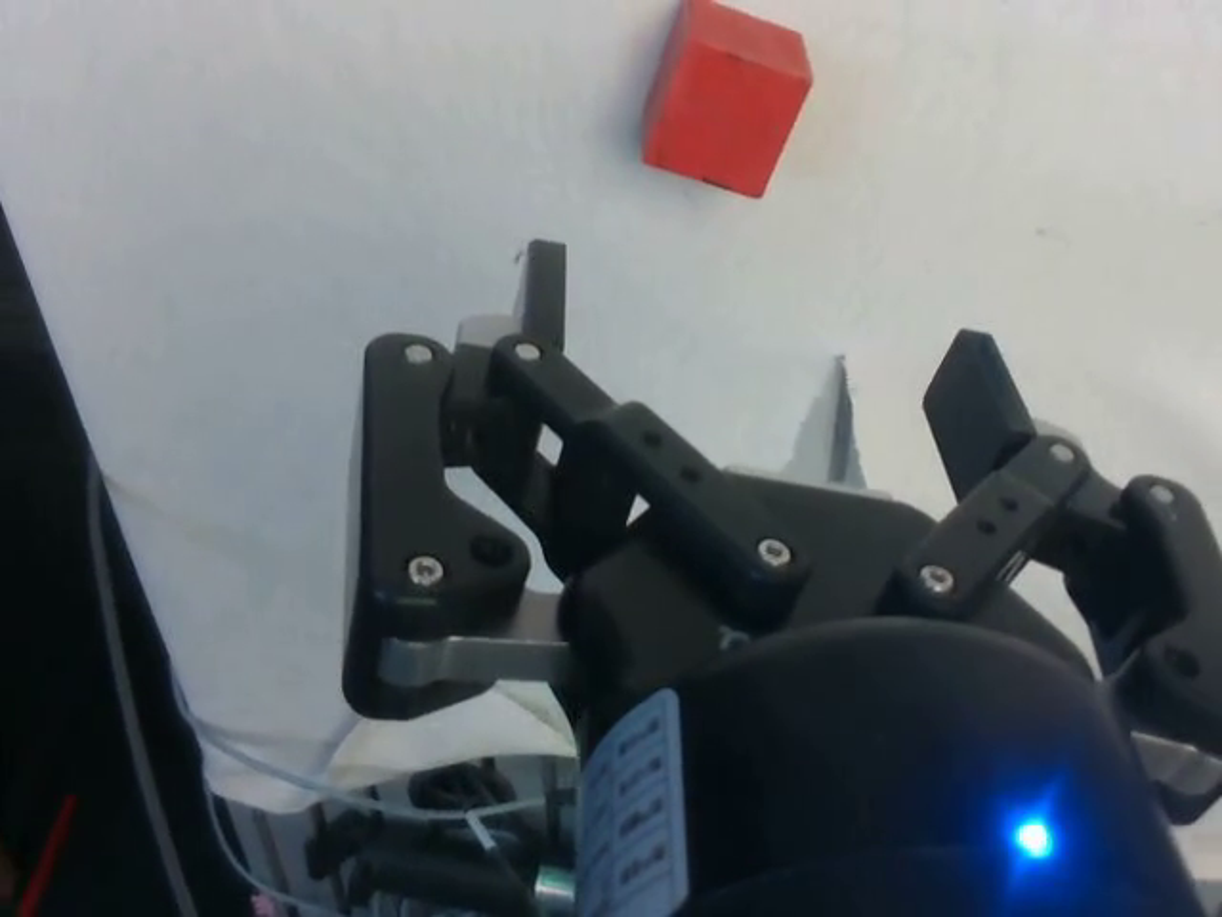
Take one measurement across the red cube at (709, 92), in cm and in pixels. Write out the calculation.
Physical size ≈ 5.8 cm
Opposite edges: (656, 74), (795, 122)
Size in the image = √((795 - 656)² + (122 - 74)²) = 147 px
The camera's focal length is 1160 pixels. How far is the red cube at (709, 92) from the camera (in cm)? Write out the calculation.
Distance = focal length × physical size / size in the image = 1160 × 5.8 / 147 = 45.8 cm
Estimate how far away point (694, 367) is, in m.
0.556
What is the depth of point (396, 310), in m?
0.542
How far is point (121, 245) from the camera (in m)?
0.525
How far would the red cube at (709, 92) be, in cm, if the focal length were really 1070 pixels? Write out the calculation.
Distance = focal length × physical size / size in the image = 1070 × 5.8 / 147 = 42.2 cm
